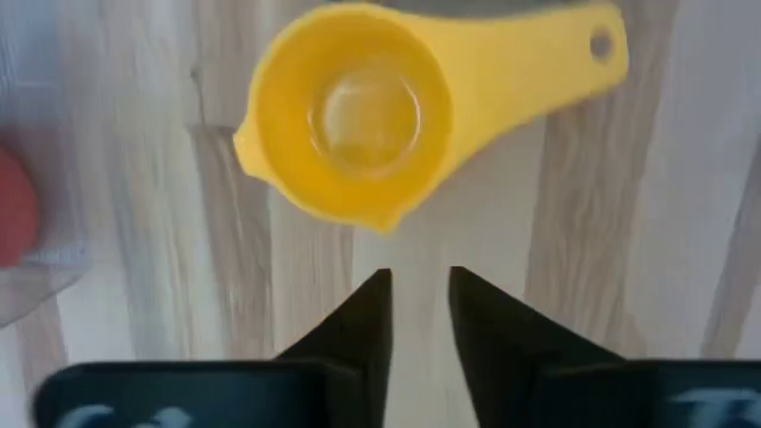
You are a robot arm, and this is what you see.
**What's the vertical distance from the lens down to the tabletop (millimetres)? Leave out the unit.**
186

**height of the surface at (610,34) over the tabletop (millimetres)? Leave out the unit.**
32

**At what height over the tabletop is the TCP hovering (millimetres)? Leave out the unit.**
83

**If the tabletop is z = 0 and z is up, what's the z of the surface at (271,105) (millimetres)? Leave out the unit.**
37

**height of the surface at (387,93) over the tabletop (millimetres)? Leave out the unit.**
0

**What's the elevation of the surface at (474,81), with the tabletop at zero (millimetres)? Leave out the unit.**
45

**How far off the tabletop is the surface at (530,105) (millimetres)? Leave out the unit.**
42

